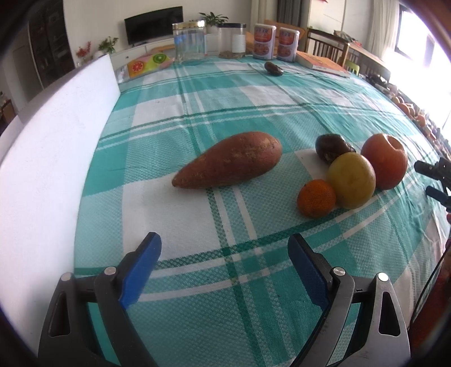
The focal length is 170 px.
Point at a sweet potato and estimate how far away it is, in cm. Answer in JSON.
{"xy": [228, 161], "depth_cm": 12.5}
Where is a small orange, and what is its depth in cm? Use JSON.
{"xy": [317, 203], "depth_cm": 11.5}
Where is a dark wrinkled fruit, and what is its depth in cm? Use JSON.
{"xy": [332, 148], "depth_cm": 14.0}
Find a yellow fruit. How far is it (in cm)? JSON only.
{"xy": [352, 180], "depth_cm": 10.9}
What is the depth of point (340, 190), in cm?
11.6
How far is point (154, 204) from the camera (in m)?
0.138
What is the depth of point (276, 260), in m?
0.113
